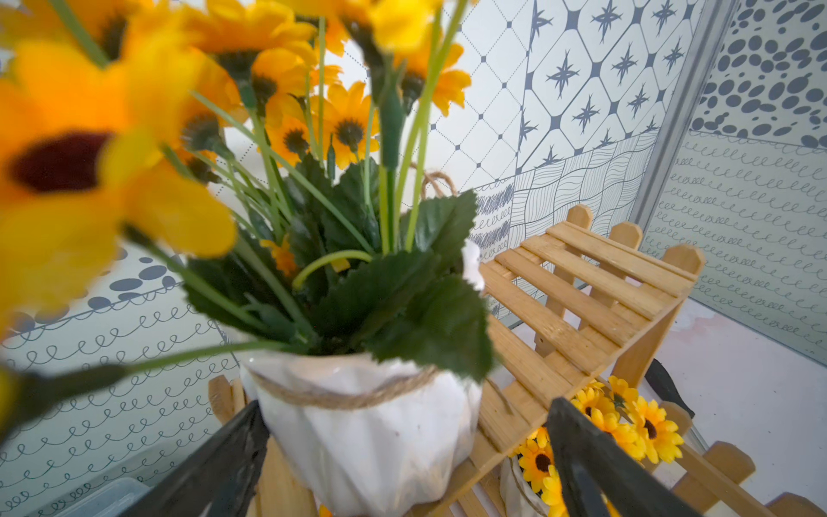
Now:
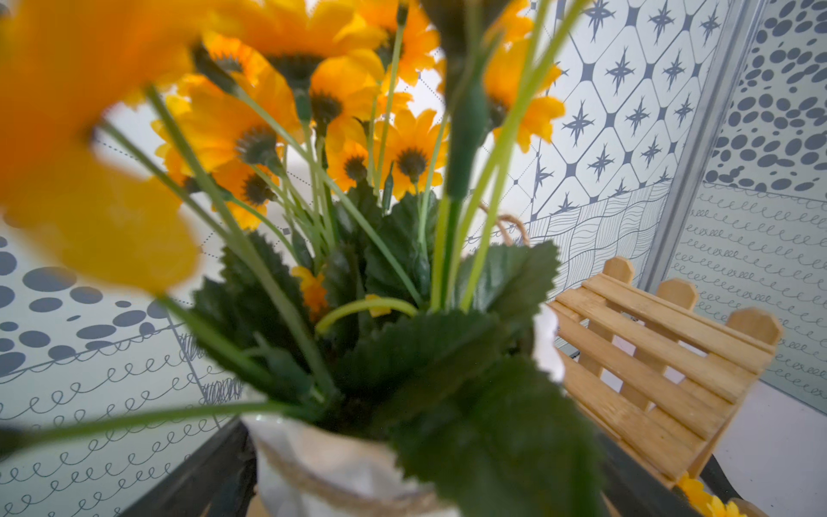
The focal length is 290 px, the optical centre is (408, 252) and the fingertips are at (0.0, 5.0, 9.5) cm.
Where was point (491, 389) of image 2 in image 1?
[433, 302]
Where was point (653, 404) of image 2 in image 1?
[586, 323]
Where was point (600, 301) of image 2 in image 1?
[559, 245]
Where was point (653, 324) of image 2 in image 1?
[603, 262]
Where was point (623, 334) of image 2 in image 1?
[574, 272]
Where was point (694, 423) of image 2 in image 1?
[614, 335]
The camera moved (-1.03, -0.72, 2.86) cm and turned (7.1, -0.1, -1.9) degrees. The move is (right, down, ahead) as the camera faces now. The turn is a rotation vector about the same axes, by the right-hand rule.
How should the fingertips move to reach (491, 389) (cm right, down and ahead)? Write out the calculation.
In image 1: (433, 302)
Lens distortion: small
Without the rotation = (433, 302) rotated by (-7.1, 0.1, 1.9) degrees = (432, 341)
Disparity in x = 432 - 491 = -59 px
Pixels from centre = 432 - 408 = 24 px
Depth = (focal length * move right - pixels from centre * move ahead) / disparity = (290 * (-1.03) - 24 * 2.86) / (-59) = (-298.7 - 68.64) / (-59) = -367.34 / (-59) = 6.2 cm
Right of the camera = (x - centre x) * depth / focal length = (491 - 408) * 6.2 / 290 = 1.8 cm
Down from the camera = (y - centre y) * depth / focal length = (389 - 252) * 6.2 / 290 = 2.9 cm
From the fingertips = (right, down, depth) - fingertips = (1.8, 2.9, 6.2) - (0.0, 5.0, 9.5) = (1.8, -2.1, -3.3) cm
Between the fingers? no
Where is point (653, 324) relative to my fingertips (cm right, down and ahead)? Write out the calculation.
In image 1: (603, 262)
Lens distortion: small
Without the rotation = (603, 262) rotated by (-7.1, 0.1, 1.9) degrees = (605, 305)
Disparity in x = 605 - 653 = -48 px
Pixels from centre = 605 - 408 = 197 px
Depth = (focal length * move right - pixels from centre * move ahead) / disparity = (290 * (-1.03) - 197 * 2.86) / (-48) = (-298.7 - 563.42) / (-48) = -862.12 / (-48) = 18.0 cm
Right of the camera ~ 15.3 cm
Down from the camera ~ 4.2 cm
From the fingertips = (right, down, depth) - fingertips = (15.3, 4.2, 18.0) - (0.0, 5.0, 9.5) = (15.3, -0.8, 8.5) cm
Between the fingers? no
